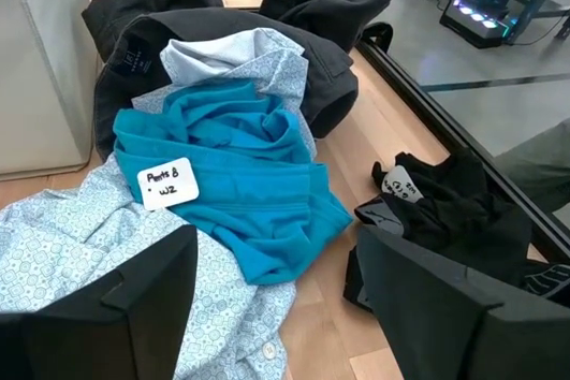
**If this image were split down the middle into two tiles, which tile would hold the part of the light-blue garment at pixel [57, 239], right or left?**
Left.

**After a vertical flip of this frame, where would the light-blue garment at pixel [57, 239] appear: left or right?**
Left.

